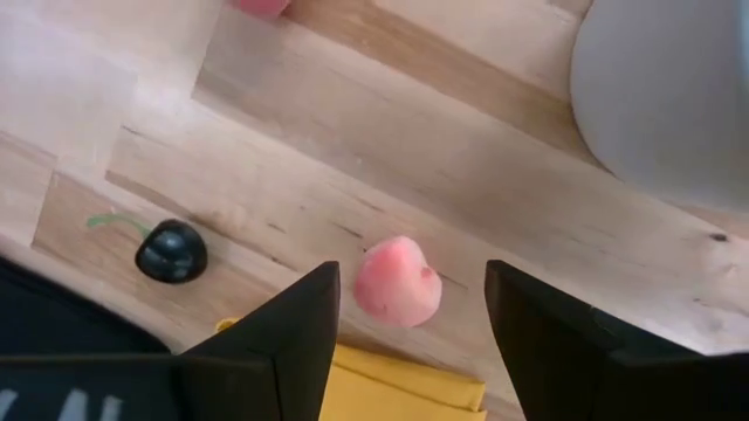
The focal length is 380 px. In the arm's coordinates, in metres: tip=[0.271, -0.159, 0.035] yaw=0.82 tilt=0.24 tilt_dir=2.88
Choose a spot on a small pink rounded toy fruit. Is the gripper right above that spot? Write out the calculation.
Small pink rounded toy fruit: at (398, 281)
Spot straight below the gripper: (419, 249)
Gap right in the image ≈ -0.007 m
Gap up in the image ≈ -0.010 m
Image right, in the arm's axes = (cos(yaw), sin(yaw)) = (cos(0.82), sin(0.82)) = (0.682, 0.731)
Image up, in the arm's axes = (-sin(yaw), cos(yaw)) = (-0.731, 0.682)
Move = gap right * image right + gap up * image up = -0.007 * (0.682, 0.731) + (-0.010) * (-0.731, 0.682) = (0.003, -0.012) m
New position = tip + move = (0.271, -0.159) + (0.003, -0.012) = (0.274, -0.171) m
Length of the move = sqrt(0.003^2 + (-0.012)^2) = 0.012 m
Lined up (within 0.02 m)? 0.012 < 0.02, so yes
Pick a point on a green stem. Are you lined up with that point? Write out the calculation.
Green stem: at (112, 218)
Spot straight below the gripper: (419, 249)
Gap right in the image ≈ -0.130 m
Gap up in the image ≈ 0.007 m
Image right, in the arm's axes = (cos(yaw), sin(yaw)) = (cos(0.82), sin(0.82)) = (0.682, 0.731)
Image up, in the arm's axes = (-sin(yaw), cos(yaw)) = (-0.731, 0.682)
Move = gap right * image right + gap up * image up = -0.130 * (0.682, 0.731) + 0.007 * (-0.731, 0.682) = (-0.094, -0.090) m
New position = tip + move = (0.271, -0.159) + (-0.094, -0.090) = (0.177, -0.249) m
Length of the move = sqrt((-0.094)^2 + (-0.090)^2) = 0.130 m
Lined up (within 0.02 m)? 0.130 >= 0.02, so no
